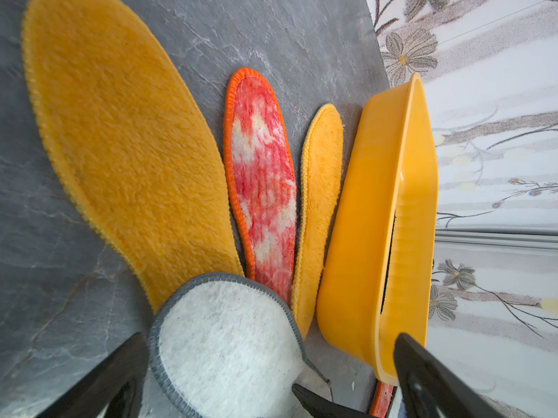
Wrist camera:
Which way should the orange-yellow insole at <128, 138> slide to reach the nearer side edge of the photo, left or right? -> left
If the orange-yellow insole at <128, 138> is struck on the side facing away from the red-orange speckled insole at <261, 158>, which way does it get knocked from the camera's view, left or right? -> right
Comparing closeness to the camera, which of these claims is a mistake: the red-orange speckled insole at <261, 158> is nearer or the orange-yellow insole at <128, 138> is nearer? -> the red-orange speckled insole is nearer
